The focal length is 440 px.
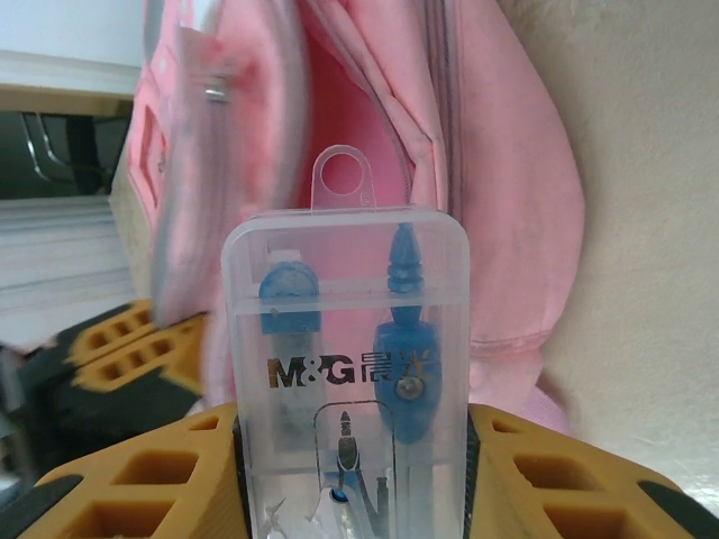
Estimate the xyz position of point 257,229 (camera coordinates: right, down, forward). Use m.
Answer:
(-0.018, -0.007, 0.078)

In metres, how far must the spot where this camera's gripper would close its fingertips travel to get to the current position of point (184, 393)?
0.13

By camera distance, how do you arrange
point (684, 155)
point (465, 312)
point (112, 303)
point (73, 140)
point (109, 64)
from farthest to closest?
point (73, 140) → point (112, 303) → point (109, 64) → point (684, 155) → point (465, 312)

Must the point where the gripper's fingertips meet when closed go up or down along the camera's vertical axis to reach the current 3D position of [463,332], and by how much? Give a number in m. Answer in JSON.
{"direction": "up", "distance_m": 0.024}

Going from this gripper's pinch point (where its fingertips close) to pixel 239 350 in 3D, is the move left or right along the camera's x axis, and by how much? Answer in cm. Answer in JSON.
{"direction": "left", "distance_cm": 2.3}

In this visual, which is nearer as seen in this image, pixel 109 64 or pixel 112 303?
pixel 109 64

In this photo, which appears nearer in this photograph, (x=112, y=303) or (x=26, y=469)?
(x=26, y=469)

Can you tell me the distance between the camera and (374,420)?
0.08m

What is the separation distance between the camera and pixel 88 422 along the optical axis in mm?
181

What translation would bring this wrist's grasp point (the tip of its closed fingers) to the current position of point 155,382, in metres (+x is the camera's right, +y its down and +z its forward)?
(-0.092, 0.015, 0.098)

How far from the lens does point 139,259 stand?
0.75m

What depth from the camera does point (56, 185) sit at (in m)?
2.76

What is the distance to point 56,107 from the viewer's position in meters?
0.68

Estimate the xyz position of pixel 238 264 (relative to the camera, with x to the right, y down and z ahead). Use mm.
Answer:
(-22, -1, 78)

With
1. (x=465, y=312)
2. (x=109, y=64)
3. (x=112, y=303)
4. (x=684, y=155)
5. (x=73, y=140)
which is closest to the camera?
(x=465, y=312)

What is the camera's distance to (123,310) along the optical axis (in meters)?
0.22

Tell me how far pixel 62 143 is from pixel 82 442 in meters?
3.00

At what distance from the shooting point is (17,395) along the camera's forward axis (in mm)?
188

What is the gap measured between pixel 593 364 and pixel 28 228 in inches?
36.19

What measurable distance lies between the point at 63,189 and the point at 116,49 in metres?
2.72

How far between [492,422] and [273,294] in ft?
0.15

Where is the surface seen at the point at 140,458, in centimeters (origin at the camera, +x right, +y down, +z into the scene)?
(-3.6, 3.1, 7.2)

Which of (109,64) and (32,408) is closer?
(32,408)

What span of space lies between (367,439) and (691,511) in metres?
0.05

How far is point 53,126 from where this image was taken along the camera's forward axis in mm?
2536

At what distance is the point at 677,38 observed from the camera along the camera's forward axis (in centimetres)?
16.8

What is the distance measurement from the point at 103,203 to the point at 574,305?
0.90 metres
